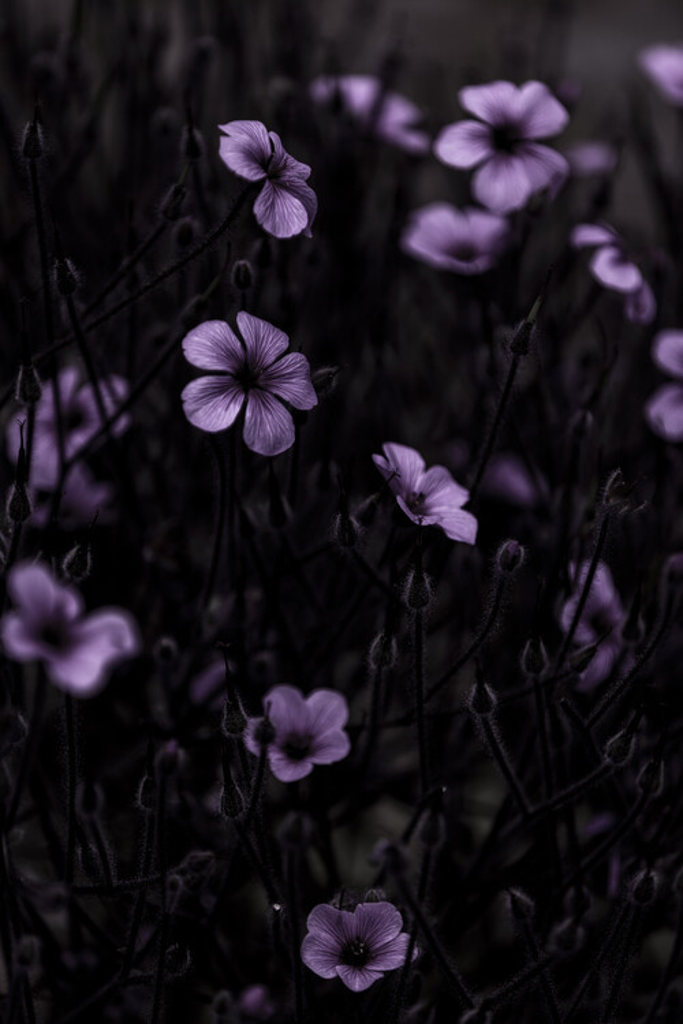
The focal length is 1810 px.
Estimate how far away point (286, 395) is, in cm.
41.3
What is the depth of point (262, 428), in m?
0.410
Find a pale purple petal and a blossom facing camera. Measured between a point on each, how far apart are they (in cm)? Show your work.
Pale purple petal: at (268, 425), depth ≈ 41.0 cm
Blossom facing camera: at (246, 381), depth ≈ 42.1 cm
Offset in the image plane ≈ 1.2 cm
Depth offset = 42.1 - 41.0 = 1.1 cm
Straight-line distance = √(offset in the image plane² + depth offset²) = √(1.2² + 1.1²) = 1.6 cm
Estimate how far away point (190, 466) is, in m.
0.533
